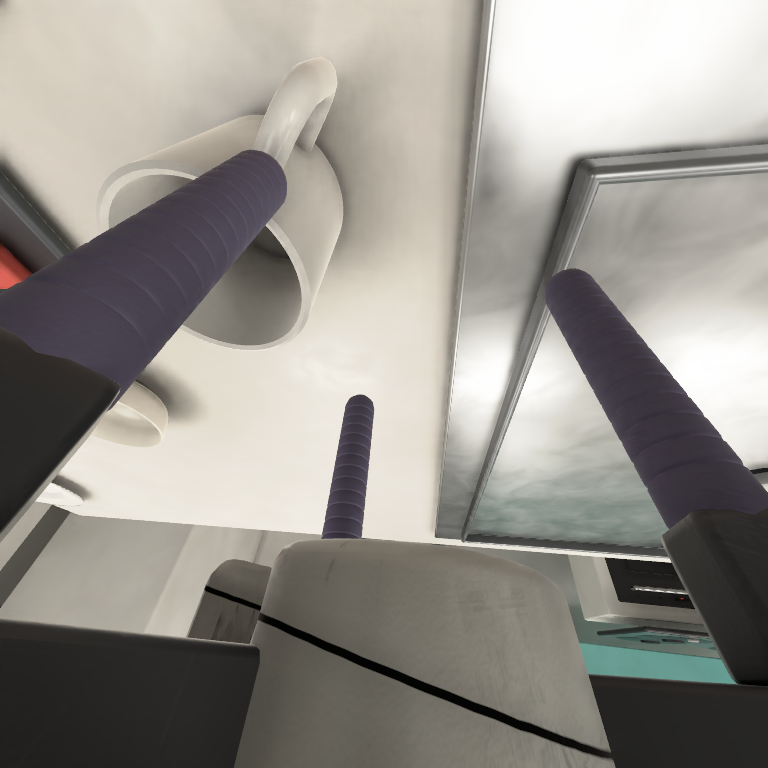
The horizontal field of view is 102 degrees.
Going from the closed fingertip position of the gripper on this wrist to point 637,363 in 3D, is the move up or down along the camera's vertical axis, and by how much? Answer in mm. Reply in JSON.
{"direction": "down", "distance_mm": 29}

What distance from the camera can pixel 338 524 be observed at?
0.414ft

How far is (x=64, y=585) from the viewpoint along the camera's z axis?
4.898 feet

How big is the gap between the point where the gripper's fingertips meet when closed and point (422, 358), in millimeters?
149

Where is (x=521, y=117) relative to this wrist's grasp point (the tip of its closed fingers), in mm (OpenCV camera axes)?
(57, -89, 5)

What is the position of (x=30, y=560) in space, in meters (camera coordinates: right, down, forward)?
(-2.081, 1.039, 1.811)

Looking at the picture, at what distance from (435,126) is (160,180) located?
0.433 ft

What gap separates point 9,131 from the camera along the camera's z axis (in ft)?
0.579

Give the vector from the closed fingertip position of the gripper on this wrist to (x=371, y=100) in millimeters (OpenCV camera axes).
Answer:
(-12, -105, 15)

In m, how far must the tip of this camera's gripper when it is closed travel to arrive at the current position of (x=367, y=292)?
0.106

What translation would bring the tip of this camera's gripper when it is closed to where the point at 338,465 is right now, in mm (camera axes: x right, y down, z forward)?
(-28, 73, 10)

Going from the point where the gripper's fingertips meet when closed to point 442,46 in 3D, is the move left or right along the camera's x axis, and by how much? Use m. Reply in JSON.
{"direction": "right", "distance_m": 0.019}

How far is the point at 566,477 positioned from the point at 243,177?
0.463 m

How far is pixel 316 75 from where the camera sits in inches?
3.93

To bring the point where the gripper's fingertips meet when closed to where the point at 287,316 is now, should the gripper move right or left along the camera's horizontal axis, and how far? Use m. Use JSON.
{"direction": "left", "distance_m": 0.058}

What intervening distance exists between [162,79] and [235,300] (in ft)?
0.358

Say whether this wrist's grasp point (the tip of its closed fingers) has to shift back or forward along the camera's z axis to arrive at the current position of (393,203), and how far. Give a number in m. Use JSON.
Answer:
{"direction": "forward", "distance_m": 0.049}

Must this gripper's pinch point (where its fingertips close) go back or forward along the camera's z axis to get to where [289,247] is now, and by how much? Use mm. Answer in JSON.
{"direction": "back", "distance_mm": 21}

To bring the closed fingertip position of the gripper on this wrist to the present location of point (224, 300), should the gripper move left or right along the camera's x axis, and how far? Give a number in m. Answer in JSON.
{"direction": "left", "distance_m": 0.096}

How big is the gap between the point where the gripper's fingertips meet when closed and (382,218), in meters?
0.090
